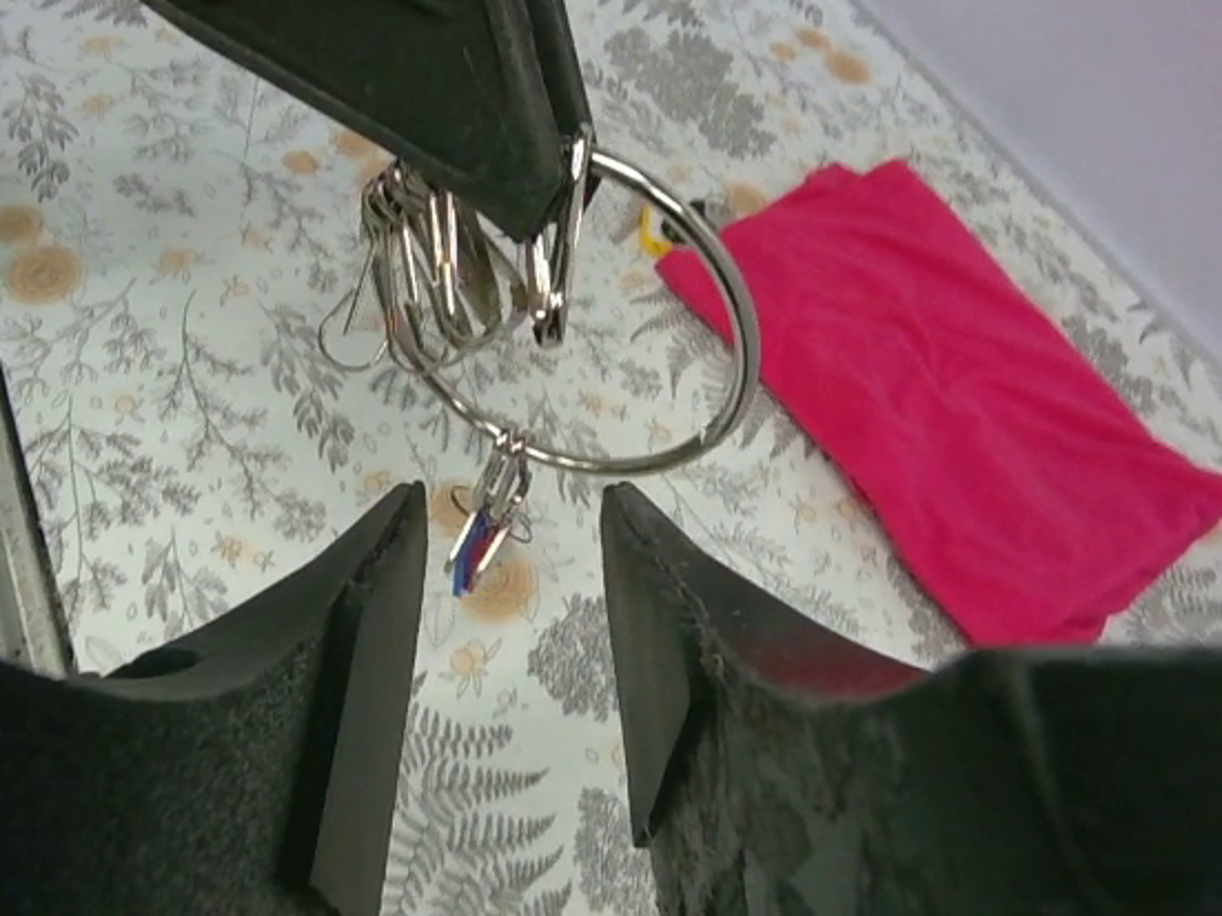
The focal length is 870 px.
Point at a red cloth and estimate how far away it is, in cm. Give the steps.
Position in the image: (1027, 500)
Edge pixels: (766, 209), (1133, 598)
Size in the image = sqrt((1133 - 766)**2 + (598 - 209)**2) = 535 px
Real size ~ 30.3 cm
Distance from the camera = focal length * real size / size in the image = 870 * 30.3 / 535 = 49.3 cm
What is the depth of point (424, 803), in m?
0.358
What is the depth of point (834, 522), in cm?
46.7
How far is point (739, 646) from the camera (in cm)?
8.0
